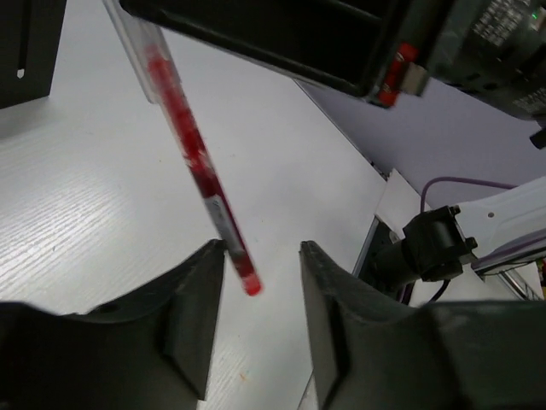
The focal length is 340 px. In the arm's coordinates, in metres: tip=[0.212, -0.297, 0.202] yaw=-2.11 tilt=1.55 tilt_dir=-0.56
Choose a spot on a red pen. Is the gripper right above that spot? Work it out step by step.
Red pen: pixel (147, 49)
Where the gripper would land: (137, 345)
Error right in the picture ≈ -0.071 m (measured parallel to the ground, though from here the point appears right of the landing spot)
Error up in the picture ≈ 0.030 m
Picture right, in the arm's axes = (cos(yaw), sin(yaw)) = (cos(-2.11), sin(-2.11)) = (-0.513, -0.858)
Picture up, in the arm's axes = (-sin(yaw), cos(yaw)) = (0.858, -0.513)
Move = error right * picture right + error up * picture up = -0.071 * (-0.513, -0.858) + 0.030 * (0.858, -0.513) = (0.062, 0.046) m
Goal = tip + move = (0.212, -0.297) + (0.062, 0.046) = (0.274, -0.251) m
Distance to move = sqrt(0.062^2 + 0.046^2) = 0.077 m
Lined up (within 0.02 m)? 0.077 >= 0.02, so no
